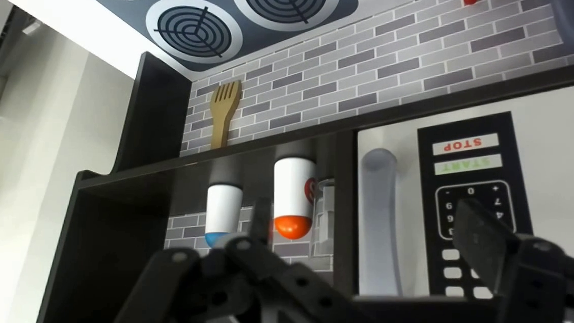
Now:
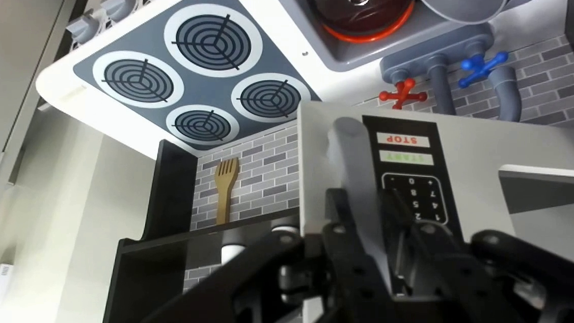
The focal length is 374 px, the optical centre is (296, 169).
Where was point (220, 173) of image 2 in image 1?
[217, 99]
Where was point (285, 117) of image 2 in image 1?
[304, 23]
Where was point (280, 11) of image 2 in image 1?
out of view
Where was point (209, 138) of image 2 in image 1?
[204, 53]
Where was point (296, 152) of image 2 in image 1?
[315, 71]
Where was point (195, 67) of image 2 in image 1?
out of view
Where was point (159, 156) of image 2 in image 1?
[139, 73]
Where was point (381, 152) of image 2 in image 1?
moved
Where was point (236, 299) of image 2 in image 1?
on the gripper
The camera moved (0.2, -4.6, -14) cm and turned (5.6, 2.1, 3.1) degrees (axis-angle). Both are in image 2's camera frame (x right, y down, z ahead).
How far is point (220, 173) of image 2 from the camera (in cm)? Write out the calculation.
In image 1: (217, 99)
Lens distortion: small
With the camera's turn undone = (217, 99) rotated by (-5.6, -2.1, -3.1) degrees = (201, 141)
Disparity in y = 141 - 173 = -32 px
Pixels from centre = 141 - 169 = -28 px
Depth = (focal length × move down - pixels from centre × move ahead) / disparity = (374 × (-4.6) - (-28) × (-14)) / (-32) = (-1720.4 - 392) / (-32) = -2112.4 / (-32) = 66.0 cm
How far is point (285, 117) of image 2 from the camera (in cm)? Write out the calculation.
In image 1: (304, 23)
Lens distortion: small
With the camera's turn undone = (304, 23) rotated by (-5.6, -2.1, -3.1) degrees = (284, 64)
Disparity in y = 64 - 117 = -53 px
Pixels from centre = 64 - 169 = -105 px
Depth = (focal length × move down - pixels from centre × move ahead) / disparity = (374 × (-4.6) - (-105) × (-14)) / (-53) = (-1720.4 - 1470) / (-53) = -3190.4 / (-53) = 60.2 cm
